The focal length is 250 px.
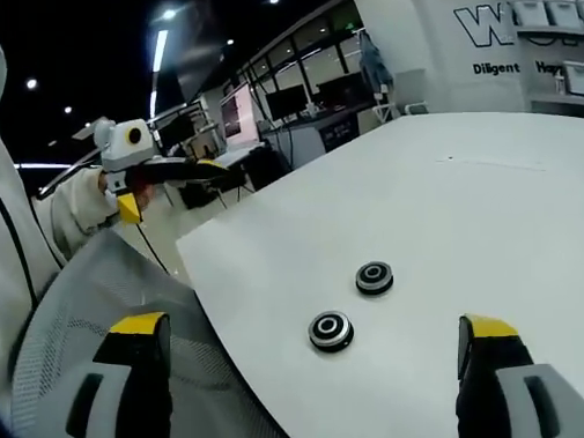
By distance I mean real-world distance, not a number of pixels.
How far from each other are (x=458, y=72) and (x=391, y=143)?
2.057 m

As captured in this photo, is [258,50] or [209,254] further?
[258,50]

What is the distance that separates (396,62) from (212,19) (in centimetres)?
227.1

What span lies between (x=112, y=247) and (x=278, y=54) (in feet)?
16.455

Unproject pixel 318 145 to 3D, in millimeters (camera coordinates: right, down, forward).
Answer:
(252, -711, 2268)

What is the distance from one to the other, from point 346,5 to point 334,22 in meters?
0.381

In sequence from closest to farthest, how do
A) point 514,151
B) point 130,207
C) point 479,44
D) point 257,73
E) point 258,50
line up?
point 130,207 < point 514,151 < point 479,44 < point 258,50 < point 257,73

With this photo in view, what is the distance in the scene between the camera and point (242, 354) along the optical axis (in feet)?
0.809

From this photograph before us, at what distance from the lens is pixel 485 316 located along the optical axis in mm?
165

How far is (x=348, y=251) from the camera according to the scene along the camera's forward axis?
13.57 inches

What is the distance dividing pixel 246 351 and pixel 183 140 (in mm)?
3923

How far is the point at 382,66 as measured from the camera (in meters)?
2.047

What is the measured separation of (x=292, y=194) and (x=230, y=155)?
0.449 meters

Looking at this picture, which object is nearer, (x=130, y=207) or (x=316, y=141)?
(x=130, y=207)

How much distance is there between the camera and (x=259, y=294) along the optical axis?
13.12 inches

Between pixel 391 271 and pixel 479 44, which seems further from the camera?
pixel 479 44

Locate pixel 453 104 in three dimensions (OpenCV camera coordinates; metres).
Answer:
(0.796, -0.560, 0.918)

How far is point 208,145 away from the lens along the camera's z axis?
4.597m

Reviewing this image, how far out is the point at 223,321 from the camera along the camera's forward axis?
1.001 feet

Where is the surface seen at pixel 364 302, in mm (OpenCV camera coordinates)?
(80, 94, 254)

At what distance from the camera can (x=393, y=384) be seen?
0.158 meters

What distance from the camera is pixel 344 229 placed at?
15.75 inches

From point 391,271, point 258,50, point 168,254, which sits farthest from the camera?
point 258,50
